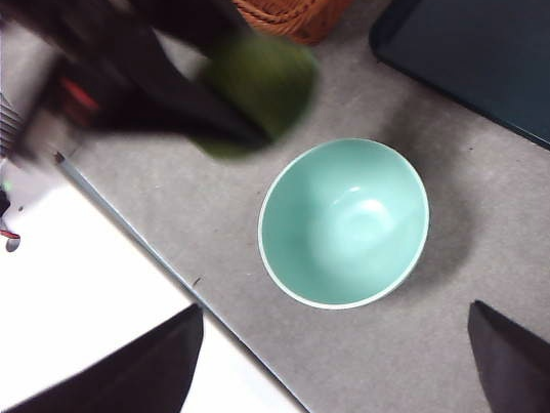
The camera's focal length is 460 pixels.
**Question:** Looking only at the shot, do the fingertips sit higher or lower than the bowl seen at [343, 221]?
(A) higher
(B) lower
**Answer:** B

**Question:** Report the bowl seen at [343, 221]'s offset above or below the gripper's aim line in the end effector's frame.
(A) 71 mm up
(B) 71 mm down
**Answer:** B

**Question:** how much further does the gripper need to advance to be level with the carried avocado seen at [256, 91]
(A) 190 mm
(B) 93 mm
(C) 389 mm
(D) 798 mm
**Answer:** B

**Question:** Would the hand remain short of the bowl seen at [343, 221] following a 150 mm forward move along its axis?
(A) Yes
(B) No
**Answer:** A

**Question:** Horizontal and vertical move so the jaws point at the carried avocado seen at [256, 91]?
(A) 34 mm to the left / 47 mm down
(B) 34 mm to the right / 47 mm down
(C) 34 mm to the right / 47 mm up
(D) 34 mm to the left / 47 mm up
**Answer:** D

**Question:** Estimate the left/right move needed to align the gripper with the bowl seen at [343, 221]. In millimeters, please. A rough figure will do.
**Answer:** 6 mm to the right.

